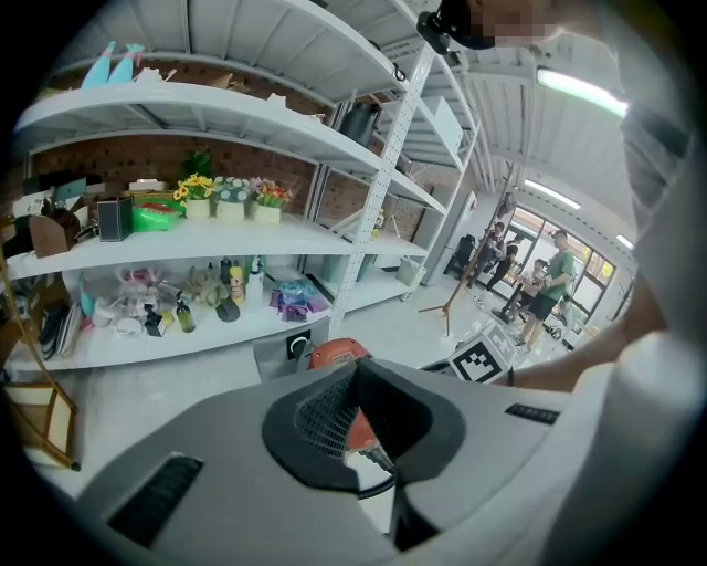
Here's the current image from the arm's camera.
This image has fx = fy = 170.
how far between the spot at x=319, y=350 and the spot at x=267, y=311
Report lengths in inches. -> ~21.0 inches
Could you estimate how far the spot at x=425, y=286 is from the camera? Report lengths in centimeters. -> ~246.2 centimeters
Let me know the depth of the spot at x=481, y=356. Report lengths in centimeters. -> ~18.3 centimeters
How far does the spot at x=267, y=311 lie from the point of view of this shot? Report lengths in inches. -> ~32.2 inches
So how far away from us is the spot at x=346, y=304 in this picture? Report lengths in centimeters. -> ~106.3 centimeters
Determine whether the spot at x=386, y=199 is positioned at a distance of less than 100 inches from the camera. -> Yes
